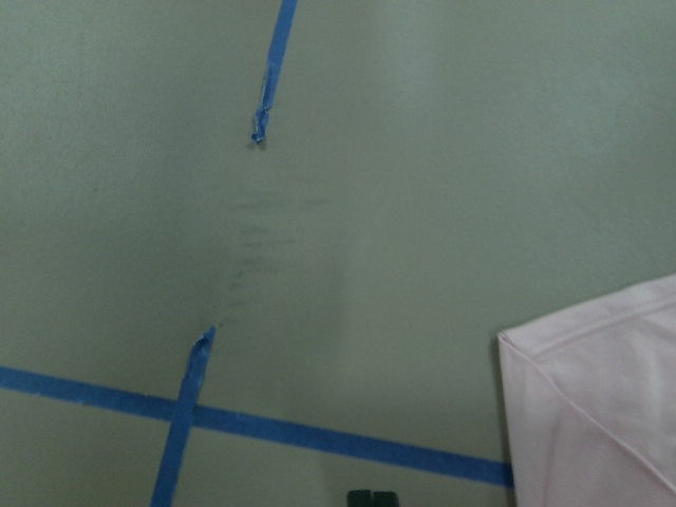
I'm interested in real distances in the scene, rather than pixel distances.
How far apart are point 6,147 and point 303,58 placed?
0.183 metres

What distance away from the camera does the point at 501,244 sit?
0.868 ft

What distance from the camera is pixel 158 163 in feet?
0.924

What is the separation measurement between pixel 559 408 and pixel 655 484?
0.172 feet

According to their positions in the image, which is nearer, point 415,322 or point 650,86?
point 415,322

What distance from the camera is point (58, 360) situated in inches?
9.75

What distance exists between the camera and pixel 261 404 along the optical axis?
240mm

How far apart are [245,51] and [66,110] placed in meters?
0.113

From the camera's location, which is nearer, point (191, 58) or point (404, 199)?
point (404, 199)

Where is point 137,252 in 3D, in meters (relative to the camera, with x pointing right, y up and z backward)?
(-0.108, 0.002, -0.265)

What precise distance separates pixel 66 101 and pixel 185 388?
0.189 m

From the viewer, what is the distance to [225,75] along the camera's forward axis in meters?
0.300

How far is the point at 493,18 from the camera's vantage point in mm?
312

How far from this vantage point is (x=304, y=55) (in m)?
0.304

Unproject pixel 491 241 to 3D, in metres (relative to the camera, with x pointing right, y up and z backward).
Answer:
(0.083, 0.008, -0.265)

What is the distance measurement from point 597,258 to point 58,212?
0.295 meters

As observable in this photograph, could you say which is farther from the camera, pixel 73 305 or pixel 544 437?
pixel 73 305

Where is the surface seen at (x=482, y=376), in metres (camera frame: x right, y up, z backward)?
(0.071, -0.059, -0.243)

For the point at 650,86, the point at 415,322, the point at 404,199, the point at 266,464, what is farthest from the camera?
the point at 650,86

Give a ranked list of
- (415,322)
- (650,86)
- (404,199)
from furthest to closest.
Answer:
(650,86) > (404,199) > (415,322)

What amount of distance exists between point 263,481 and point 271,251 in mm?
113

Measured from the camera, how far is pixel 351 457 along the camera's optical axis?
0.232 meters

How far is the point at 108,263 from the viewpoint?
0.865ft
